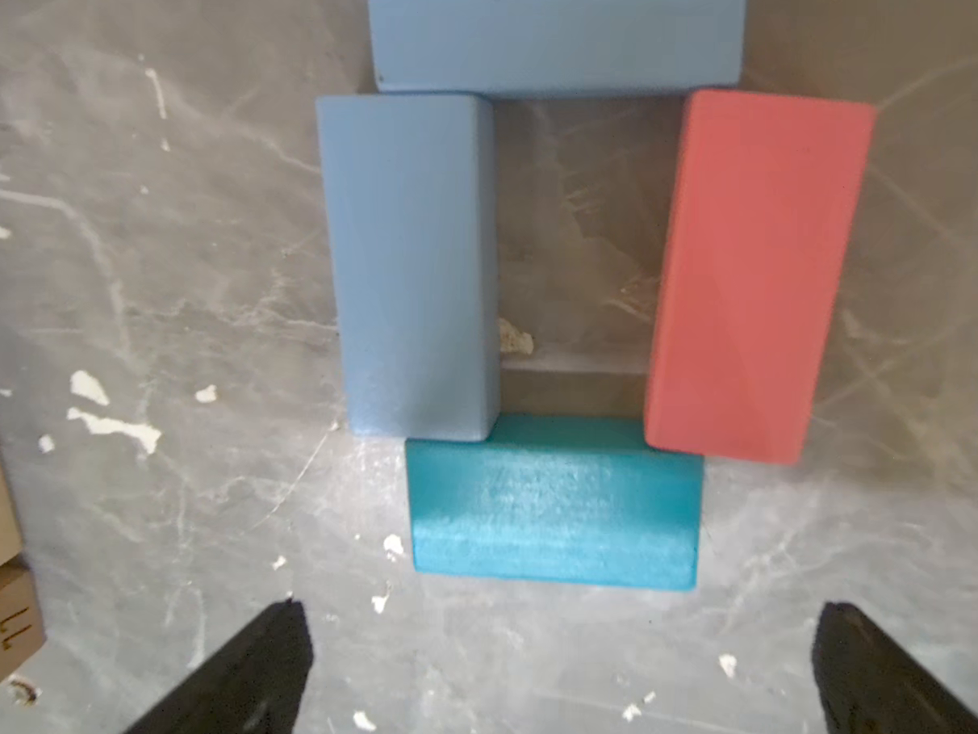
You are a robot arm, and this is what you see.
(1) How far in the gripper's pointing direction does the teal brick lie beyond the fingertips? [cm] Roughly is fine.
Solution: 2
